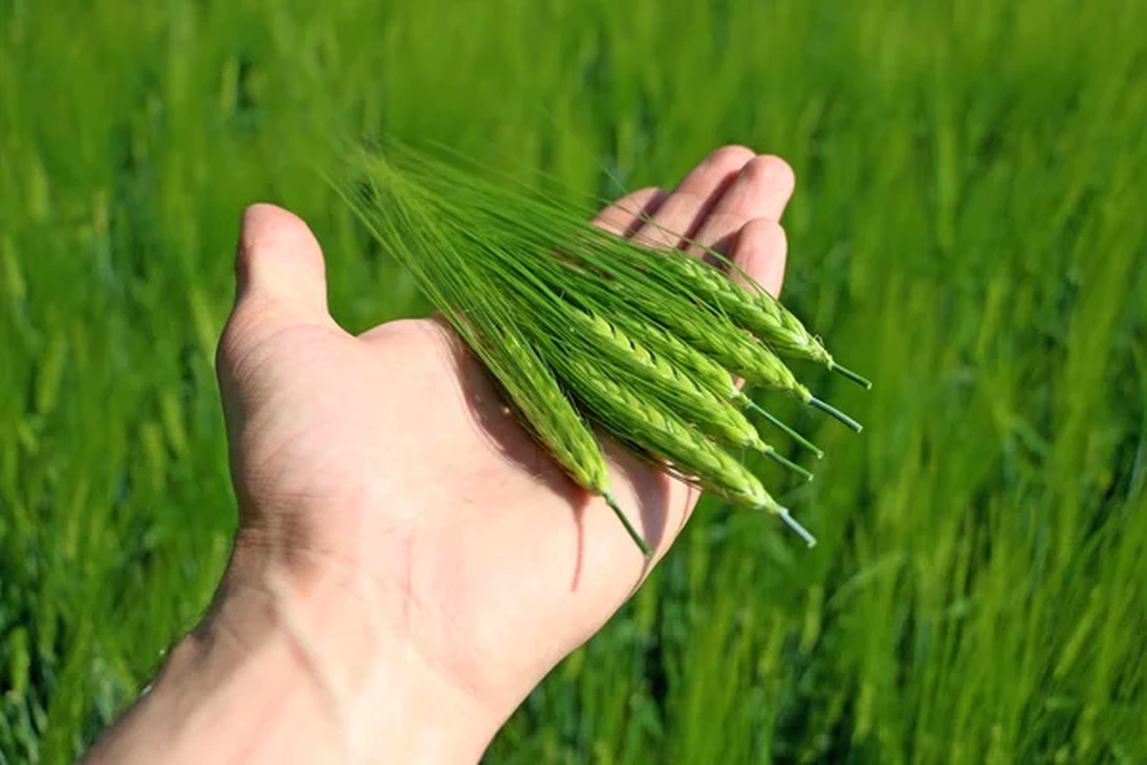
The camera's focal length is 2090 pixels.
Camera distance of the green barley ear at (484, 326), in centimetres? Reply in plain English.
I'd say 54.3 centimetres.
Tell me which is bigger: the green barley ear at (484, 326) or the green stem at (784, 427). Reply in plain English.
That would be the green barley ear.
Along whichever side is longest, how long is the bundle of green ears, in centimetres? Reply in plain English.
14.3 centimetres.
